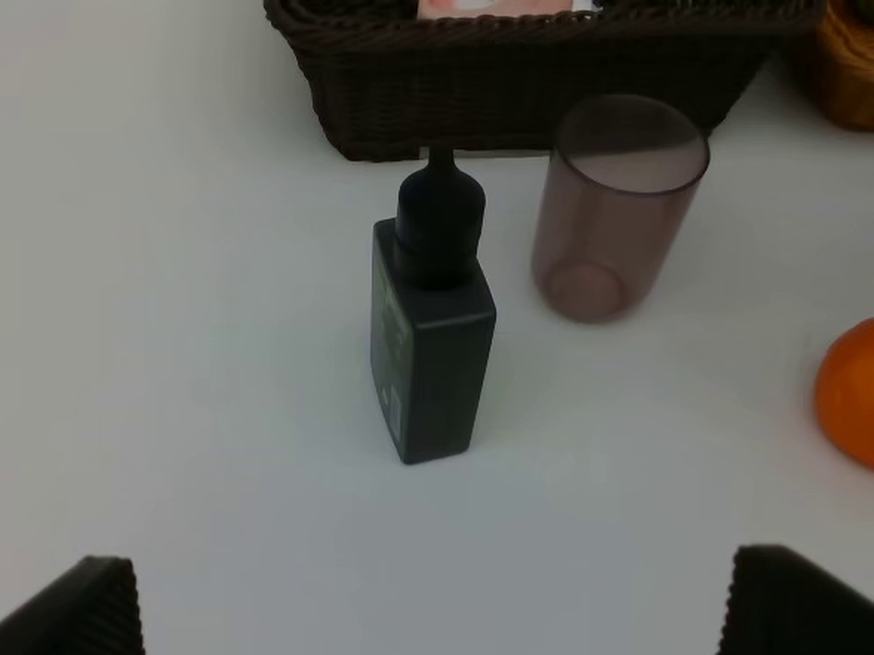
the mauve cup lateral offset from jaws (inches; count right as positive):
+3.9
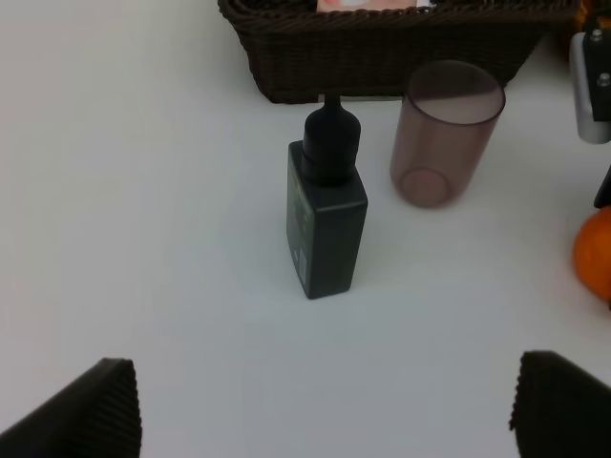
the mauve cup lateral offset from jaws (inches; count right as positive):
+3.9
